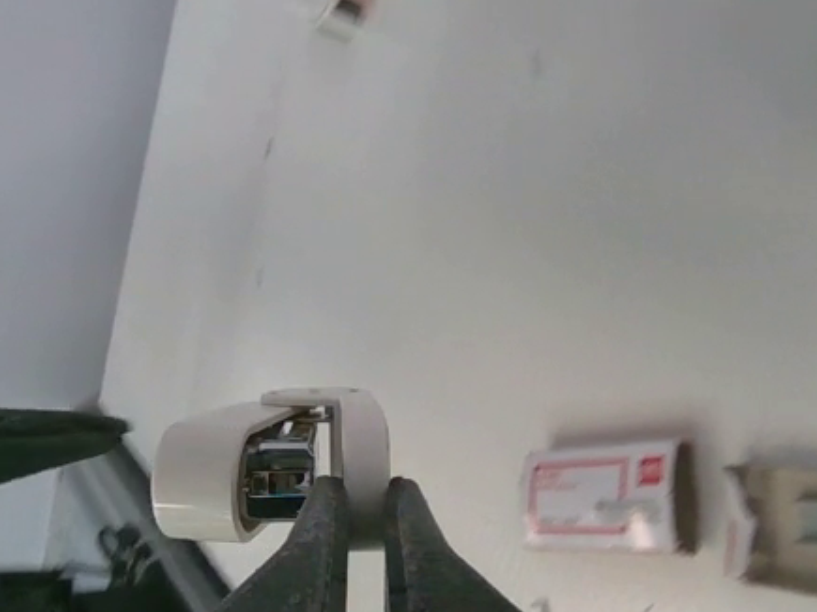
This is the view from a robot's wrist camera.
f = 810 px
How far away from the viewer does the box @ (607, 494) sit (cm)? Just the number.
28.7
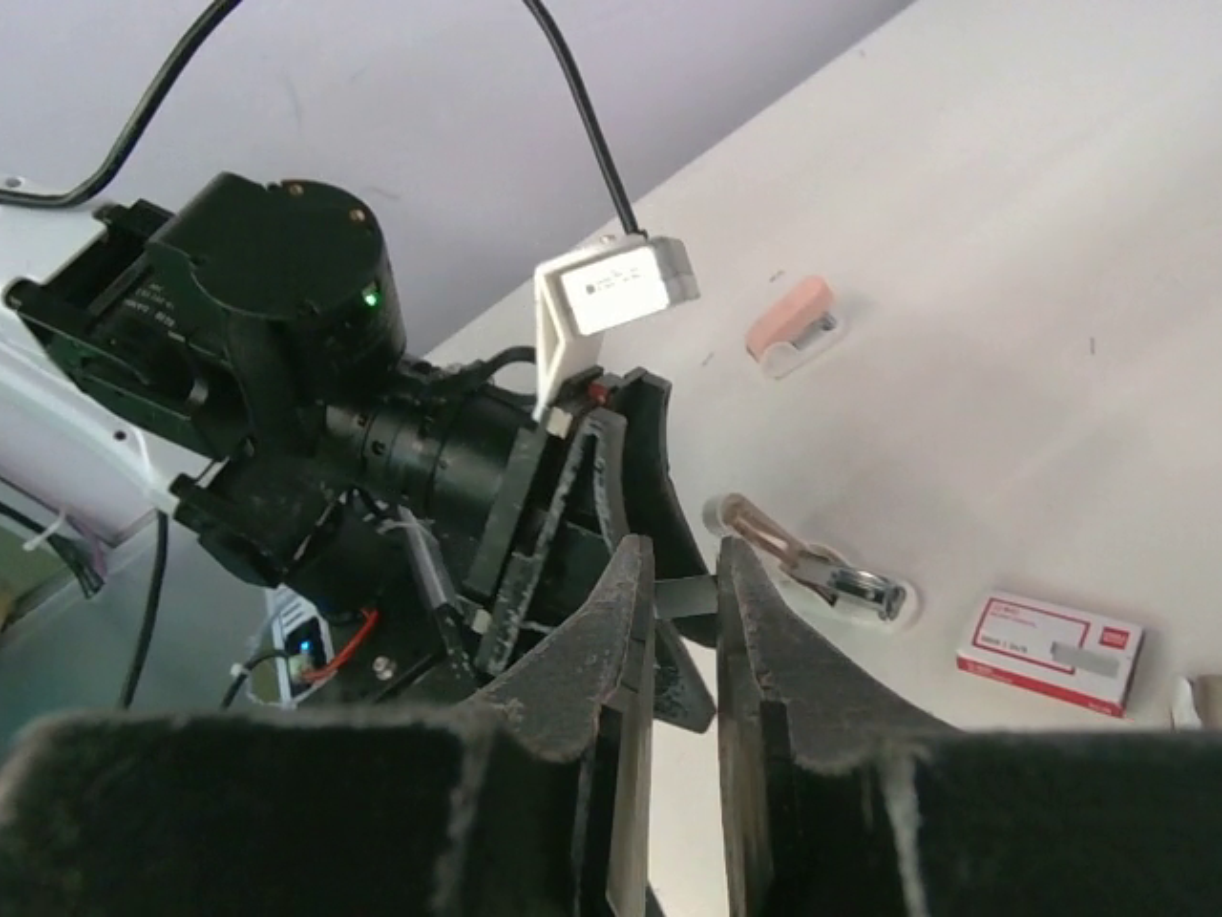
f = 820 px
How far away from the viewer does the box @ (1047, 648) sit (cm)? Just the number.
34.1
